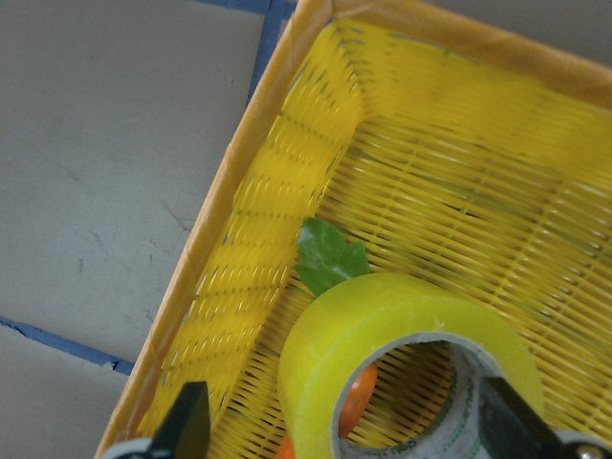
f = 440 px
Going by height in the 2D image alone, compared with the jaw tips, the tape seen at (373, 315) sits higher.
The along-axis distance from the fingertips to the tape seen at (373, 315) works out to 1.3 cm.
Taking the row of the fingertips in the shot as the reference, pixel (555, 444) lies below it.
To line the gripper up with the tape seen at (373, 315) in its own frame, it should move 1.3 cm to the right and 2.5 cm up.
